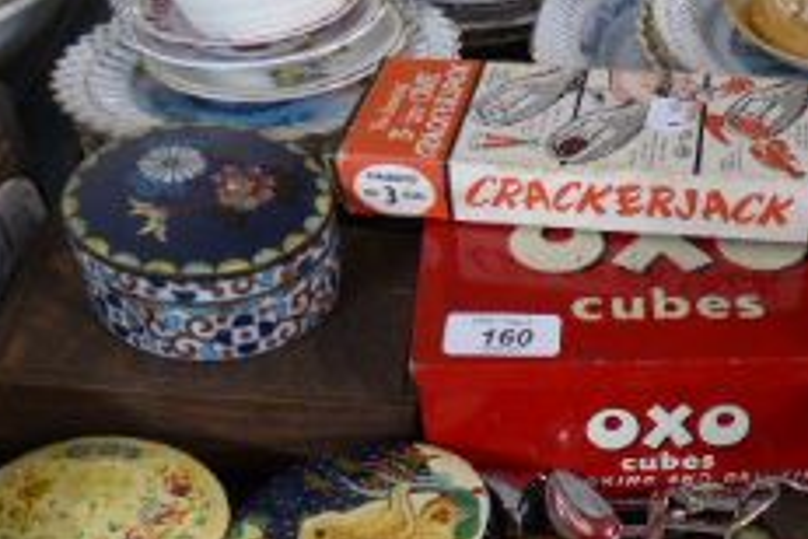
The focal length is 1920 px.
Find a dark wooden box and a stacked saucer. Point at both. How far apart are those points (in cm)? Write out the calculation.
Dark wooden box: at (208, 400), depth ≈ 69.8 cm
Stacked saucer: at (236, 68), depth ≈ 74.9 cm
Offset across the image ≈ 13.4 cm
Depth offset = 74.9 - 69.8 = 5.1 cm
Straight-line distance = √(offset across the image² + depth offset²) = √(13.4² + 5.1²) = 14.3 cm
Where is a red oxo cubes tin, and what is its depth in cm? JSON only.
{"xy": [659, 355], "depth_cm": 68.2}
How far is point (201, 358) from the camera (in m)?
0.703
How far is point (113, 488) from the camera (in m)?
0.687
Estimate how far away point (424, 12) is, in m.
0.816
